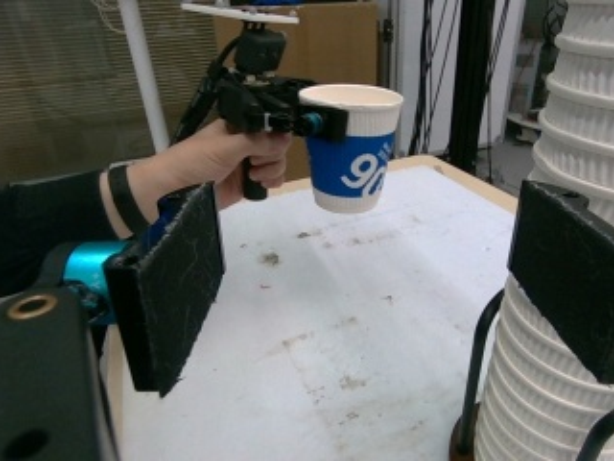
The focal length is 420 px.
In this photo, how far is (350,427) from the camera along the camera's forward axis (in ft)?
1.008

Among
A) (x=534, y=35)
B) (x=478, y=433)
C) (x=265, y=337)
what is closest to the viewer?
(x=478, y=433)

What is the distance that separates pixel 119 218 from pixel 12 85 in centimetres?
235.2

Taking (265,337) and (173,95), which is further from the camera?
(173,95)

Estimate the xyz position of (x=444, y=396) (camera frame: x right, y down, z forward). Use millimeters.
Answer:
(109, 131, 322)

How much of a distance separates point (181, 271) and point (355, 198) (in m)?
0.261

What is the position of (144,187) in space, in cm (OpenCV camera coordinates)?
(-13.4, -3.6, 35.7)

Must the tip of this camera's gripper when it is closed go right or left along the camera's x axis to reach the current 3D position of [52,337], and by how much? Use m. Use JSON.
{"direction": "left", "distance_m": 0.053}

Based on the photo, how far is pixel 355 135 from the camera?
30.7cm

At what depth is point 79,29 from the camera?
2197 mm

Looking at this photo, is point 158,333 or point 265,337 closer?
point 158,333

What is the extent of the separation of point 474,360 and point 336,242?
1.052 ft

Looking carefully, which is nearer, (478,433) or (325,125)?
(478,433)

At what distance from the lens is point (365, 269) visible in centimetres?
48.1

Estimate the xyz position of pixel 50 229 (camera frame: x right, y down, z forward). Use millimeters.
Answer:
(-205, -1, 347)

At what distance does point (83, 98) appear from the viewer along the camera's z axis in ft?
7.684

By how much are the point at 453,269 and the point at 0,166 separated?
8.441ft

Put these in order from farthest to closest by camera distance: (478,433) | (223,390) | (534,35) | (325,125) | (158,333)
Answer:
(534,35) > (223,390) > (325,125) > (478,433) > (158,333)

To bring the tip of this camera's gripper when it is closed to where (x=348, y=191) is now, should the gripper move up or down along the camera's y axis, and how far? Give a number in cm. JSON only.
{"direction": "up", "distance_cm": 3.8}

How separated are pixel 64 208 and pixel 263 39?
21.1 centimetres

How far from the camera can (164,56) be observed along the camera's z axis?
8.202 ft

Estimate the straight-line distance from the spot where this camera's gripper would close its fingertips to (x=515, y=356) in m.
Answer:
0.134

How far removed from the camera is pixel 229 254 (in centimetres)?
53.4

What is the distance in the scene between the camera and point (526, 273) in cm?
10.3

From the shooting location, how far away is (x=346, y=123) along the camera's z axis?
300 millimetres

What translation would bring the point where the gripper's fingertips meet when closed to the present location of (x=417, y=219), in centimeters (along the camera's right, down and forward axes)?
(13.9, -2.1, 46.6)

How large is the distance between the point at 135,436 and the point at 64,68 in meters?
2.448
